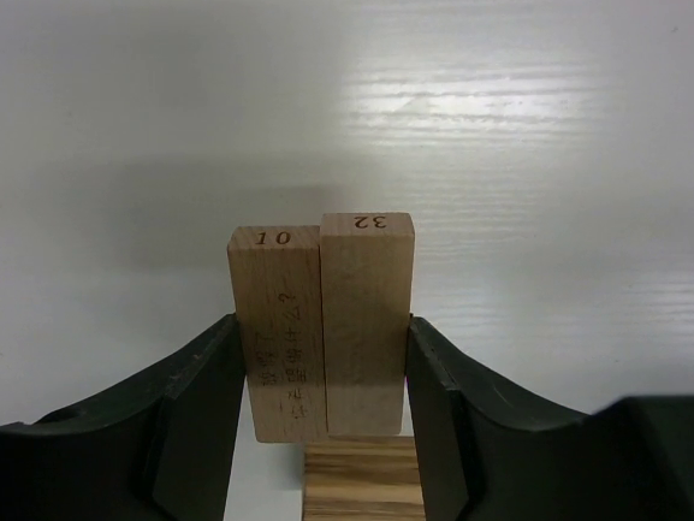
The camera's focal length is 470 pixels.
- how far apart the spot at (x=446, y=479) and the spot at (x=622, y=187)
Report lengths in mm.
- About 148mm
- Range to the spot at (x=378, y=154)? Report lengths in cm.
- About 17.2cm
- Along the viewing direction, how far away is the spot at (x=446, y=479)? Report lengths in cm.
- About 8.5cm
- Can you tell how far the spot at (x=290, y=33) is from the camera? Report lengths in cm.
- About 15.7cm
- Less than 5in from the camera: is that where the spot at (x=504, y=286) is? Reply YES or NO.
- NO
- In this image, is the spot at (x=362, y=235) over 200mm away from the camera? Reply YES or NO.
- NO
